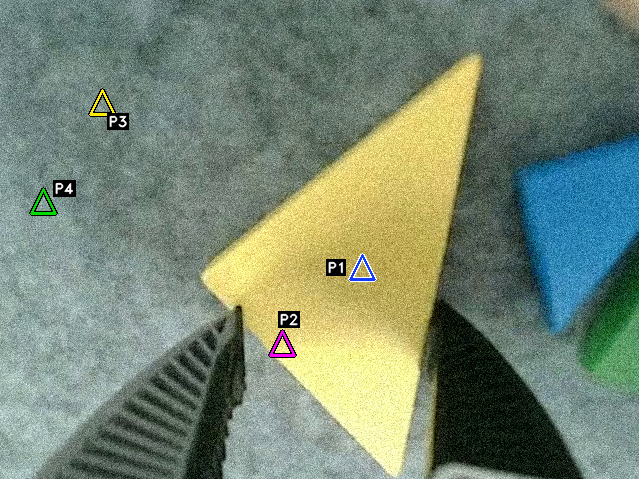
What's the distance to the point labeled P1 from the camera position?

10.8 centimeters.

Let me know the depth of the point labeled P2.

11.5 centimeters.

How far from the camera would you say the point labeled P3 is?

10.4 centimeters.

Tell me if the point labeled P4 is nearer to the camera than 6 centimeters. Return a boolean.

False

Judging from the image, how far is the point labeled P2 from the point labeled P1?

2.5 centimeters.

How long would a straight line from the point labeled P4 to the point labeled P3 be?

2.5 centimeters.

